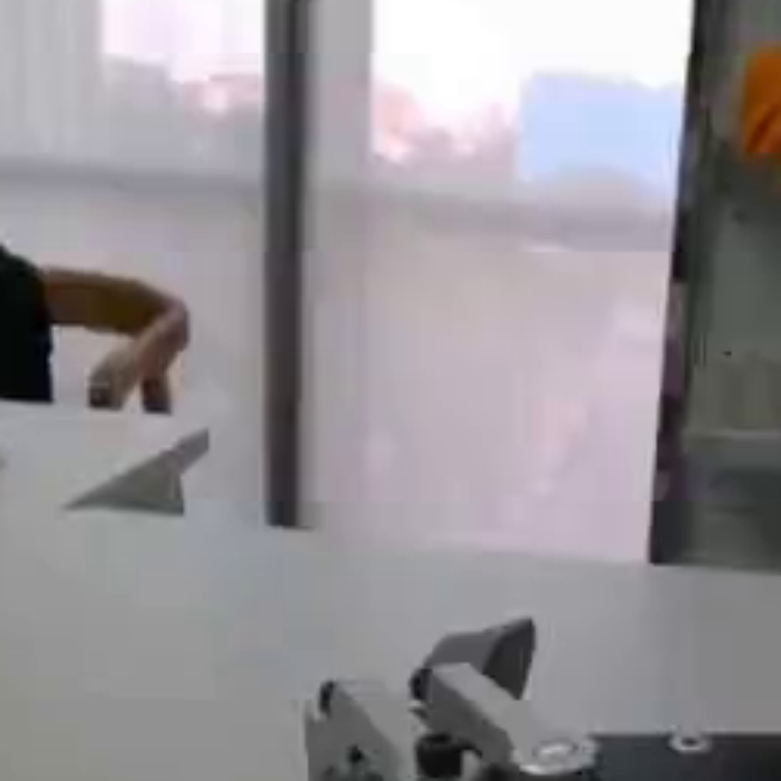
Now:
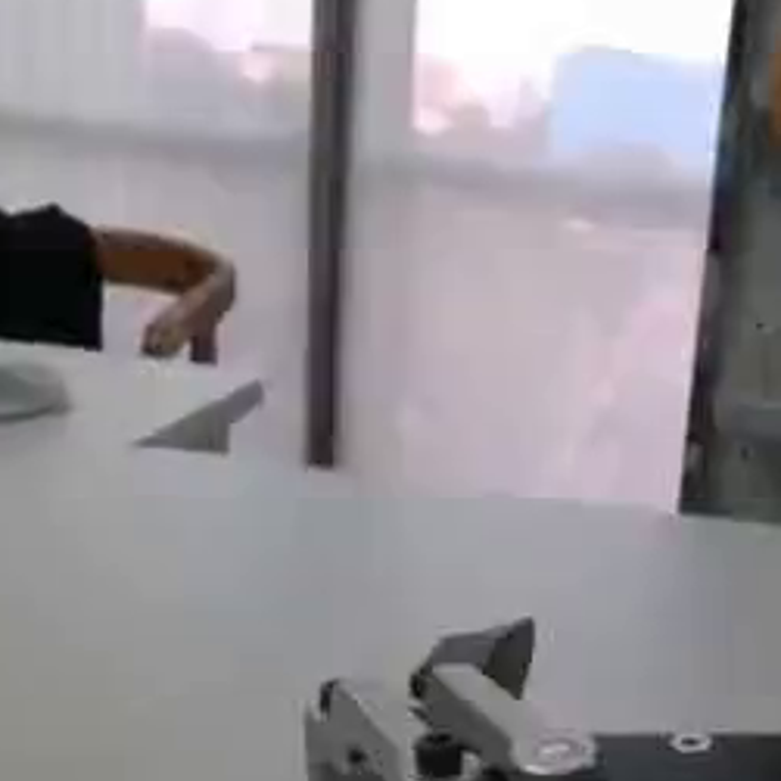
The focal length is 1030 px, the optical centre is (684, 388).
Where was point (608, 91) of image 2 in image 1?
[568, 118]
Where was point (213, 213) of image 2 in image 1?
[172, 250]
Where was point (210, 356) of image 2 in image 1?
[162, 400]
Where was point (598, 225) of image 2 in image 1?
[562, 254]
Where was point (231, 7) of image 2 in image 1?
[189, 37]
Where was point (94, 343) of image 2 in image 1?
[42, 391]
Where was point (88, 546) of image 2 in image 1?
[8, 624]
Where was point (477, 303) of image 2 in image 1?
[440, 336]
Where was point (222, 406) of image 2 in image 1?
[167, 457]
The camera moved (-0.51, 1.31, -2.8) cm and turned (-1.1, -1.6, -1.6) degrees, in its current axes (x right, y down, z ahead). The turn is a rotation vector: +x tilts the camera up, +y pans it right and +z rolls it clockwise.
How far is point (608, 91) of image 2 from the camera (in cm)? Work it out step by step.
Same point in image 1: (568, 118)
Lens distortion: small
With the camera's turn undone = (568, 118) rotated by (1.1, 1.6, 1.6) degrees = (604, 95)
Disparity in x = 604 - 608 = -4 px, too small to triangulate
Depth by eye ≈ 169.1 cm
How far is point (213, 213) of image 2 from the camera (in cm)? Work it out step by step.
Same point in image 1: (172, 250)
Lens distortion: small
With the camera's turn undone = (172, 250) rotated by (1.1, 1.6, 1.6) degrees = (210, 218)
Disparity in y = 218 - 213 = 5 px, too small to triangulate
Depth by eye ≈ 182.8 cm
